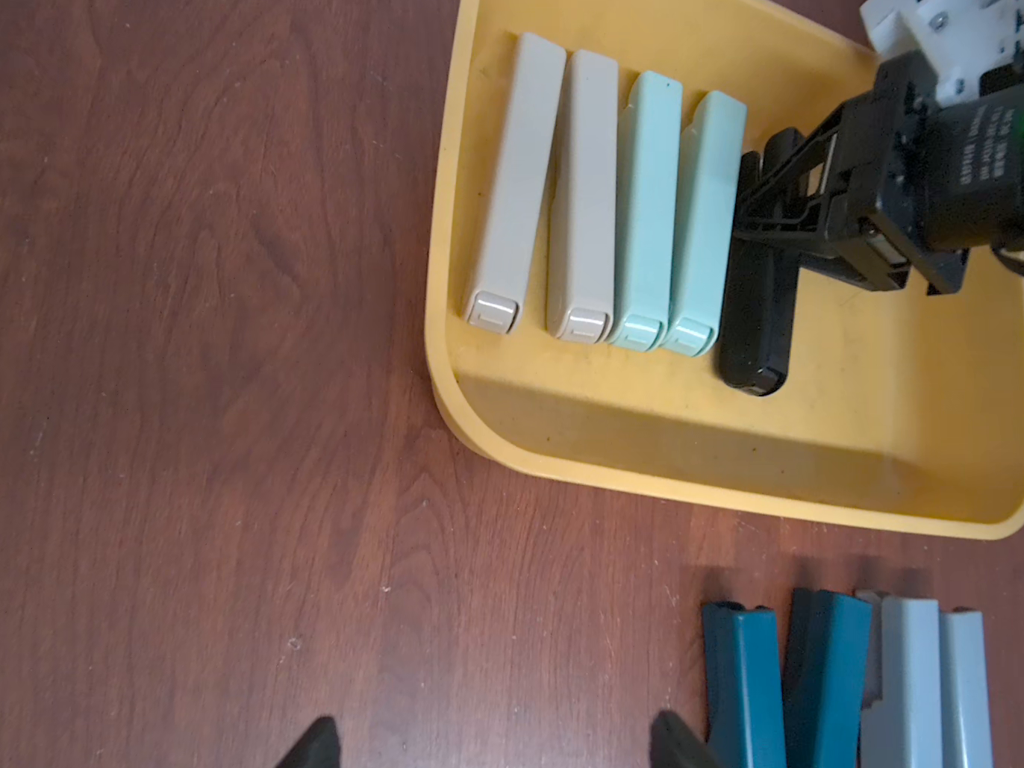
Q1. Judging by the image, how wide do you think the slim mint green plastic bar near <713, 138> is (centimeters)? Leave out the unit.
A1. 3.1

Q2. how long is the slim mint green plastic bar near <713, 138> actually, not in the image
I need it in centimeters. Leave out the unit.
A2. 14.6

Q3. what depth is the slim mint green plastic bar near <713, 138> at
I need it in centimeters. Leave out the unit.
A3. 28.3

